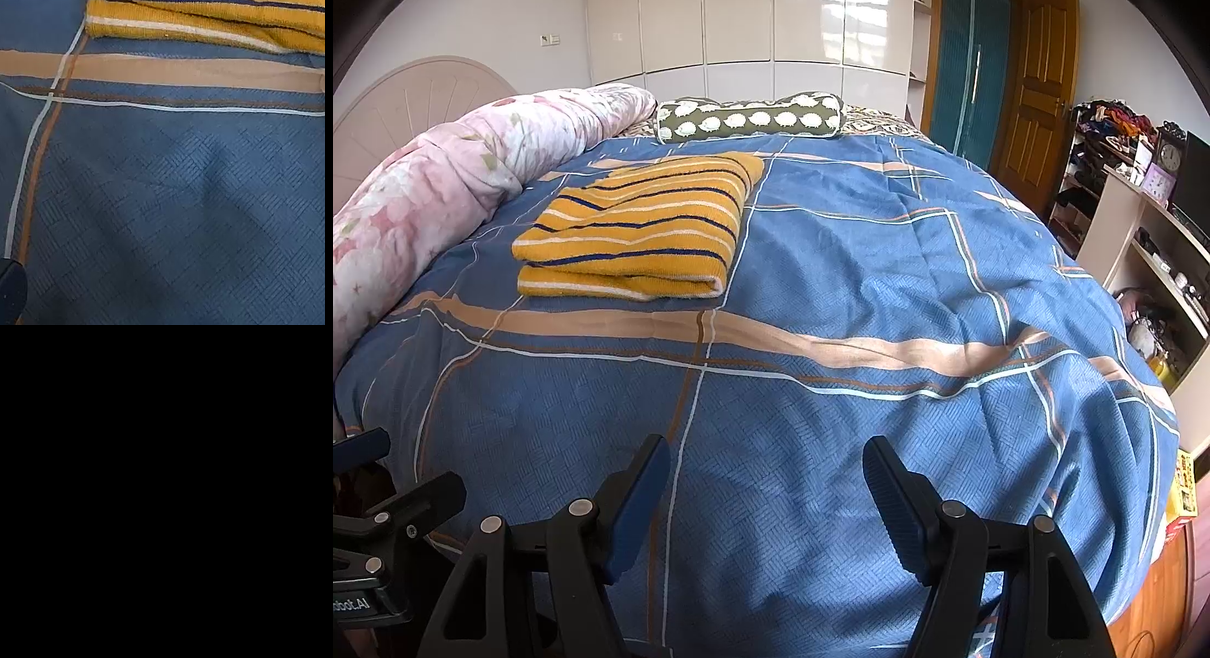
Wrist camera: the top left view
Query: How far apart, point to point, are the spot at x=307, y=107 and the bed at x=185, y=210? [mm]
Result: Approx. 107mm
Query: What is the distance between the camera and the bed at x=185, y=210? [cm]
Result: Approx. 17.7cm
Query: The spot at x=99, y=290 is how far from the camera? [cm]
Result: Approx. 15.4cm
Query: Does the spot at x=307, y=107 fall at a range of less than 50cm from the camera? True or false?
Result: True
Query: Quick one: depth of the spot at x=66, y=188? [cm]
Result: Approx. 17.9cm
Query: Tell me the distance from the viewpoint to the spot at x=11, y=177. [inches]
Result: Approx. 7.0in
